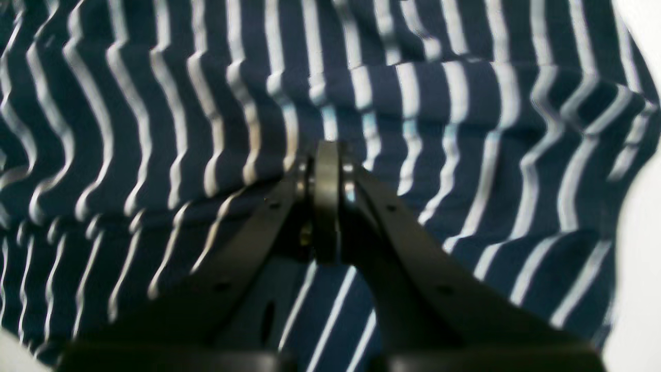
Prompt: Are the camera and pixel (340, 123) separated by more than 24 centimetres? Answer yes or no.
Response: No

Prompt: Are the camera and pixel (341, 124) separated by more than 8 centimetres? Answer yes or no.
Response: Yes

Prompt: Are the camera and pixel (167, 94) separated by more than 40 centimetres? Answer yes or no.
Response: No

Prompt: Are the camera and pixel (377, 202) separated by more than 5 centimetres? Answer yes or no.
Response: Yes

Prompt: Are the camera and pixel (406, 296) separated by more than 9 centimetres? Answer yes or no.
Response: No

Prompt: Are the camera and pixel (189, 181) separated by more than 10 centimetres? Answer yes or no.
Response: Yes

